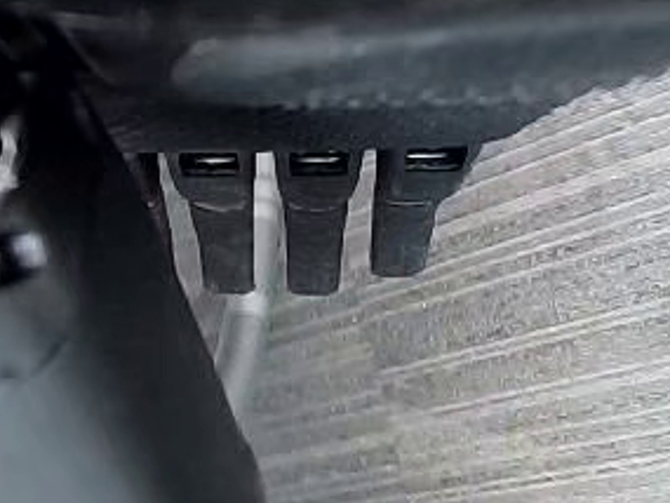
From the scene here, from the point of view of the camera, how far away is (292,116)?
0.10m

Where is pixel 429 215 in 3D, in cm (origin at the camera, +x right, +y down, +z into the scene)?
(1.9, -0.7, 15.2)

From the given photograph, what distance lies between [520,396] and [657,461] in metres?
0.11

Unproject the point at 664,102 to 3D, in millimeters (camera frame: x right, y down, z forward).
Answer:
(255, -113, 608)

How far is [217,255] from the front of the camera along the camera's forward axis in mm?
159

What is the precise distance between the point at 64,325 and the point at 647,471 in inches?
24.30

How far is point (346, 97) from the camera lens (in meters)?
0.07

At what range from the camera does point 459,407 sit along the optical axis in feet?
2.11

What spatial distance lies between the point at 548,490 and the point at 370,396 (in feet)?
0.58

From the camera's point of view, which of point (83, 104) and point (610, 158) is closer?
point (83, 104)

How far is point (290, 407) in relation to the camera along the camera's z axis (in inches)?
27.70

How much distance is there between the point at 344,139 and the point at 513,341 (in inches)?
21.86

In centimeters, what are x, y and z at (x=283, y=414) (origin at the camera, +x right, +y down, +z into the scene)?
(-5.3, 16.5, 70.6)

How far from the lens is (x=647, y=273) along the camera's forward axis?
1.960 feet

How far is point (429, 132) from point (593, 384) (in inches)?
21.70

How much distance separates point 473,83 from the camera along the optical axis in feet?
0.21

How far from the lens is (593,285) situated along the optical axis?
24.08 inches

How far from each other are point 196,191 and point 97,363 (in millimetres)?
76

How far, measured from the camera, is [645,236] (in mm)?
602

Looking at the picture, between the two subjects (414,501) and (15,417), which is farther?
(414,501)
